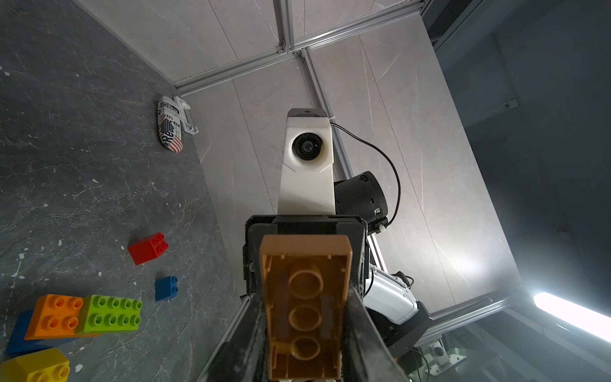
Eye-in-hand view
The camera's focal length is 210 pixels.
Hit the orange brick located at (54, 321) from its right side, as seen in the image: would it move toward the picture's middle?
No.
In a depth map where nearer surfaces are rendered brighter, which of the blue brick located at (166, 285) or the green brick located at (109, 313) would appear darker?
The blue brick.
